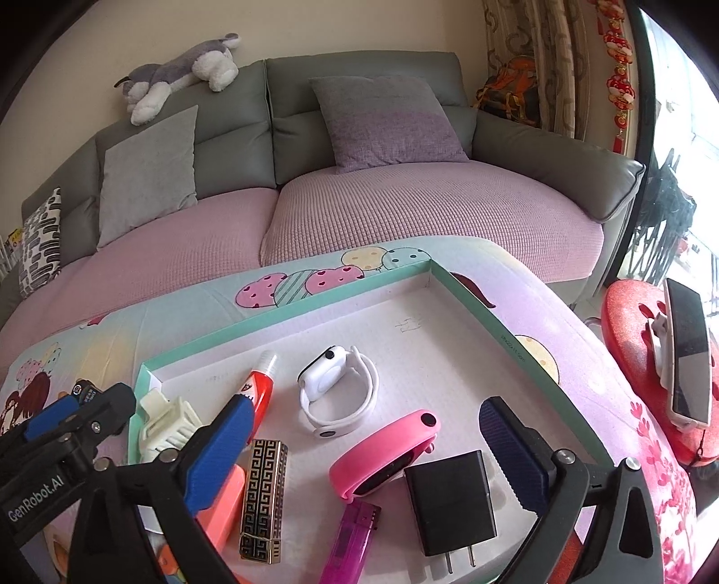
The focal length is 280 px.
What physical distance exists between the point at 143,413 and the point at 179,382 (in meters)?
0.05

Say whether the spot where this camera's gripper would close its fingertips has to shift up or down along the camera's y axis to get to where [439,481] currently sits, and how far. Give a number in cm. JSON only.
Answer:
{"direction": "down", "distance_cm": 4.3}

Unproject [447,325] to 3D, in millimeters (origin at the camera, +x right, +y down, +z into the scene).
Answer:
(70, 6, 226)

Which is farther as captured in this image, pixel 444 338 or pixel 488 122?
pixel 488 122

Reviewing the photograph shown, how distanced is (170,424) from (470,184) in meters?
0.65

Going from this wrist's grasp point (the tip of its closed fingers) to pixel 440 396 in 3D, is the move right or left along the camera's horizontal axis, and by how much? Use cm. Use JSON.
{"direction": "right", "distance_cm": 5.1}

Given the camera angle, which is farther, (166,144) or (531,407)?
(166,144)

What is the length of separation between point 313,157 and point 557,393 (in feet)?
2.81

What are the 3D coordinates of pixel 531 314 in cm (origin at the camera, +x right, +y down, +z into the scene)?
(16.1, -0.3, 23.2)

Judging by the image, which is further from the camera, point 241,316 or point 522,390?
point 241,316

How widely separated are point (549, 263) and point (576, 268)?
0.428 ft

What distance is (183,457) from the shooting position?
0.212 ft

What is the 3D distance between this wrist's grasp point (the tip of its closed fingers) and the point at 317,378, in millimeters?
49

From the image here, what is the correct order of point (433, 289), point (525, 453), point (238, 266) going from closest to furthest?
point (525, 453) → point (433, 289) → point (238, 266)

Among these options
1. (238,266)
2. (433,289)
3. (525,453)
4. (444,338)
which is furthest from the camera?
(238,266)

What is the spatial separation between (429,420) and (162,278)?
0.46 metres

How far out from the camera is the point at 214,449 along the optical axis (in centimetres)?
7.6

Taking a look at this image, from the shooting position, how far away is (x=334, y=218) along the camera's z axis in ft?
1.43

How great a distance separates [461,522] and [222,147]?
1.02 metres

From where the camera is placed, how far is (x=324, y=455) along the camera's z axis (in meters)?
0.16

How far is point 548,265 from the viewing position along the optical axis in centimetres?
47.5

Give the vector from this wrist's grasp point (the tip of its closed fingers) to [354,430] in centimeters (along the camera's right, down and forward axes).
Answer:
(-0.7, 3.7, 4.1)

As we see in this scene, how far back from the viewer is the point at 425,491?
11.2 centimetres

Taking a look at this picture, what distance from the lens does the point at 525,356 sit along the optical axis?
0.17m

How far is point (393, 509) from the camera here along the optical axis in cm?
13.0

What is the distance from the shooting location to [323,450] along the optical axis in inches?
6.33

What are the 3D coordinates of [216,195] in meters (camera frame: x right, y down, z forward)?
(-0.456, -0.377, 0.706)
